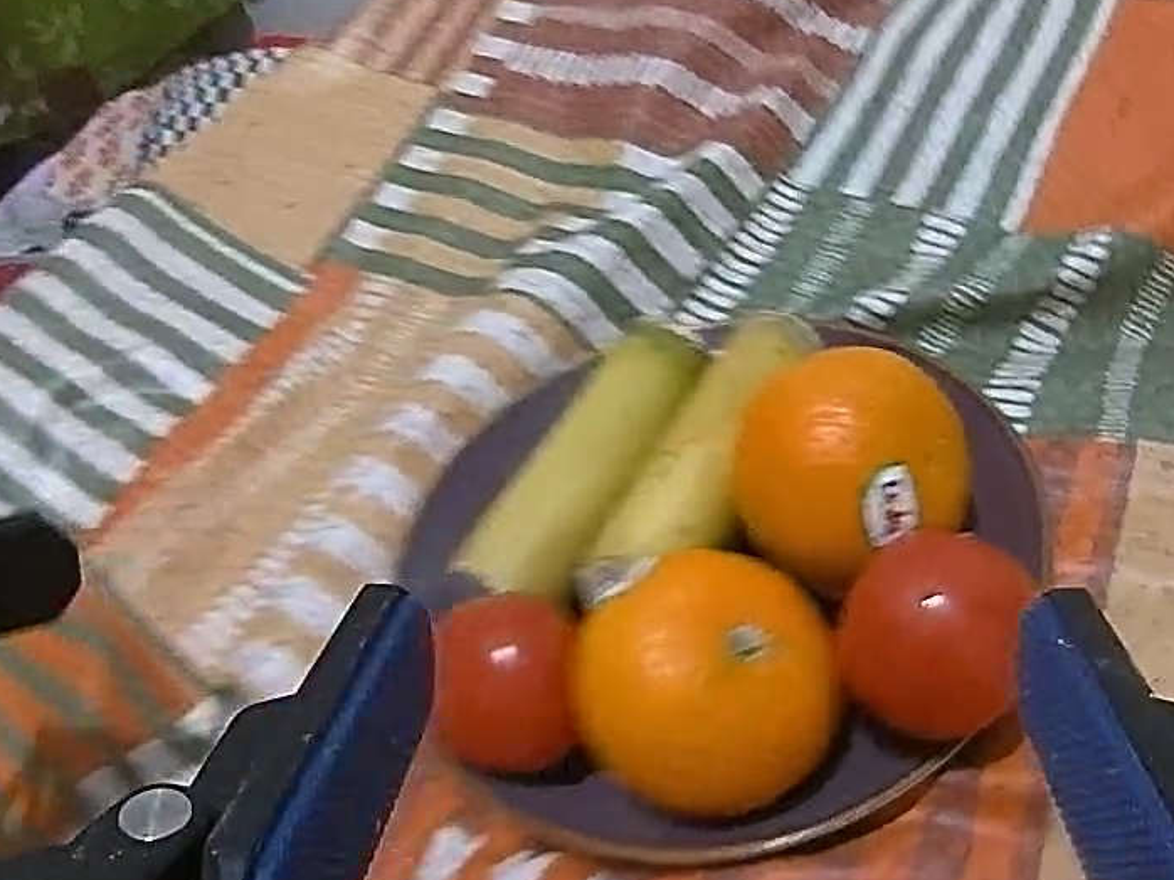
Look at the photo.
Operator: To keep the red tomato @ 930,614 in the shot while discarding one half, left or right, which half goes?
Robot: Left.
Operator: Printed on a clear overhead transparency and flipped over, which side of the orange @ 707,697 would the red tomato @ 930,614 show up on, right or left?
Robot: Left.
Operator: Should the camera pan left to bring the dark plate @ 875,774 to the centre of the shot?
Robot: No.
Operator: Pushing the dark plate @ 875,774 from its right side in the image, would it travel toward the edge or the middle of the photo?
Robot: The middle.
